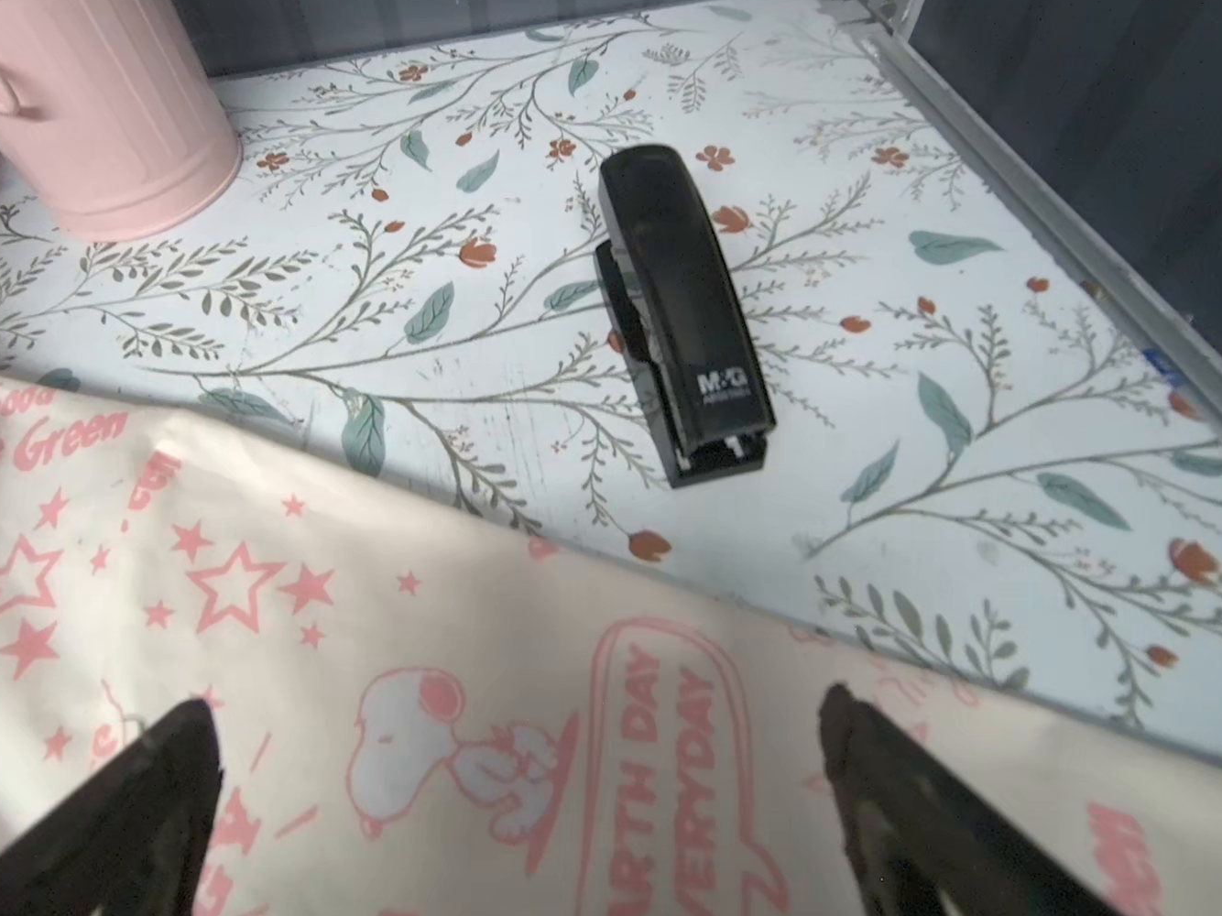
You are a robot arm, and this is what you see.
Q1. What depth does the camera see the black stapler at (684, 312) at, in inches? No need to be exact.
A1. It's about 7 inches away.

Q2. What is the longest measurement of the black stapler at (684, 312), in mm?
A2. Best guess, 108 millimetres.

